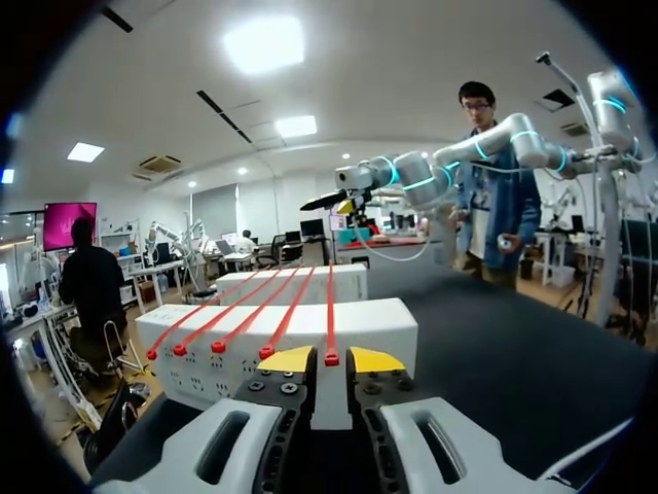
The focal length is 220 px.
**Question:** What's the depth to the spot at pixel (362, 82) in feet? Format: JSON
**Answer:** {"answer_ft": 6.4}

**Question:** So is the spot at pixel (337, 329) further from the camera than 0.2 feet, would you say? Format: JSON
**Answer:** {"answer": true}

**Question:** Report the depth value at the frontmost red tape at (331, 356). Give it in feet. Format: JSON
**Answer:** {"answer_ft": 0.3}

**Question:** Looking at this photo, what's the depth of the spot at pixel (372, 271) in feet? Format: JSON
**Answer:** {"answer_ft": 2.8}

